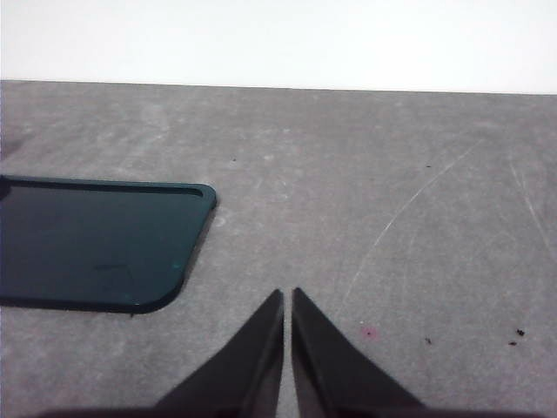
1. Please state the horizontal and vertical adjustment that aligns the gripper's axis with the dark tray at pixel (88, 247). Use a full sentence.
To center the dark tray at pixel (88, 247) on the tool axis, the gripper moves 0.161 m to the left and 0.074 m down.
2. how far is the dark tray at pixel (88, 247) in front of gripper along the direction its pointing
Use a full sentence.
Along the gripper's pointing direction, the dark tray at pixel (88, 247) lies ahead of the fingertips by 0.183 m.
